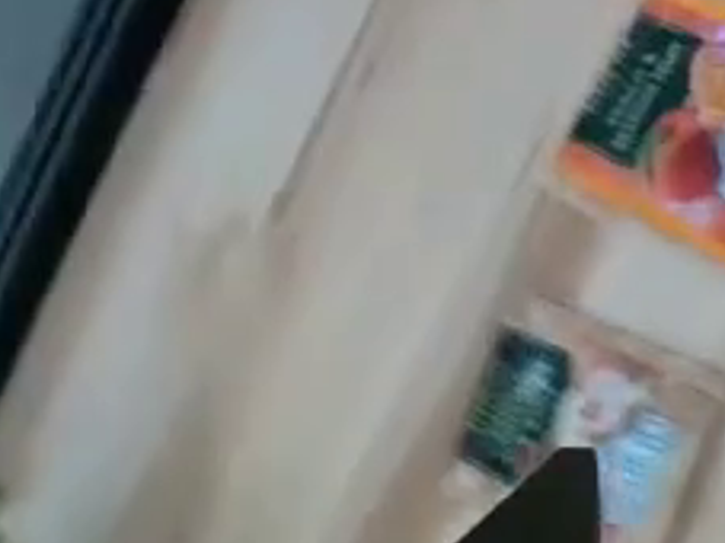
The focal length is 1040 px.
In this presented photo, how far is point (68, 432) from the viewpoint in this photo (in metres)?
0.439

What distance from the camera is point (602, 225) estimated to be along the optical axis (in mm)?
297

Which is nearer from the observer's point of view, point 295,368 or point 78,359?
point 295,368

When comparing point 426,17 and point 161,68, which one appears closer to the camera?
point 426,17

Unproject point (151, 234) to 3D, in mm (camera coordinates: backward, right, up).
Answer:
(-427, -78, 14)

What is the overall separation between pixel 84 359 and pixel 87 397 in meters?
0.016

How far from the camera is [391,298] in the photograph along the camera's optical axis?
34.5 centimetres

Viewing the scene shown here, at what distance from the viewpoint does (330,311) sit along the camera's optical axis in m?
0.361

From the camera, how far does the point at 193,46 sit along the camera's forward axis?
1.412 ft

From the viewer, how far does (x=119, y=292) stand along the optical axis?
433 millimetres

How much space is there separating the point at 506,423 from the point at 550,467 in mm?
211

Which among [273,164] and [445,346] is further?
[273,164]

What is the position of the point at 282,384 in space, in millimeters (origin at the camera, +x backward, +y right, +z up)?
(-369, -25, -39)

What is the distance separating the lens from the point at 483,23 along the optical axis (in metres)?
0.339

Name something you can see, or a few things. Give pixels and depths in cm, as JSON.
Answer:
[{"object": "pale sachet", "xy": [589, 416], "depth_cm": 28.6}]

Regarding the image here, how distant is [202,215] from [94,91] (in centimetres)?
7.0

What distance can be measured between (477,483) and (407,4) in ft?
0.540

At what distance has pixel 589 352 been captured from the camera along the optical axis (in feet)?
0.956
